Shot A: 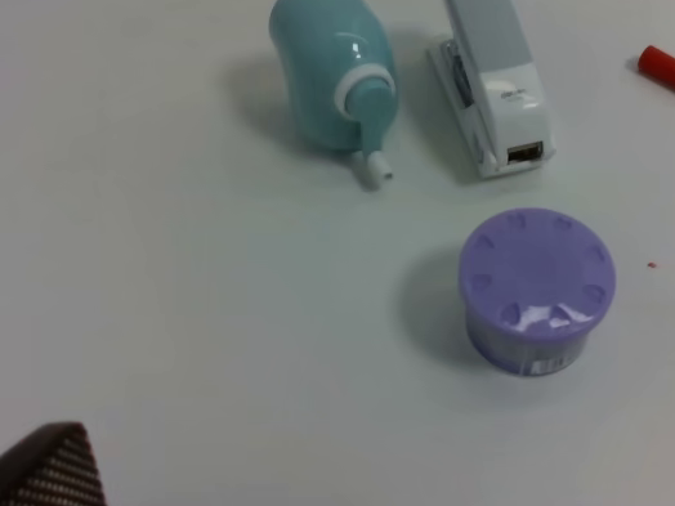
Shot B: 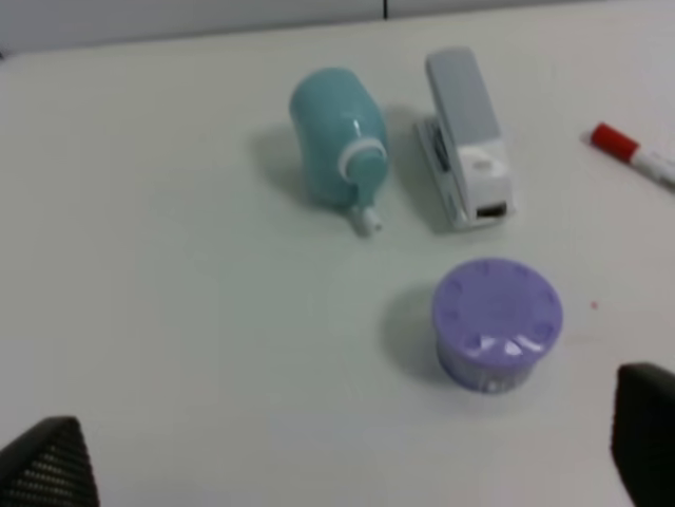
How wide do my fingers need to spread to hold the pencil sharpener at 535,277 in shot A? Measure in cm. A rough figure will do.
roughly 7cm
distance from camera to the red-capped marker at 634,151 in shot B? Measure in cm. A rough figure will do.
I'd estimate 51cm.
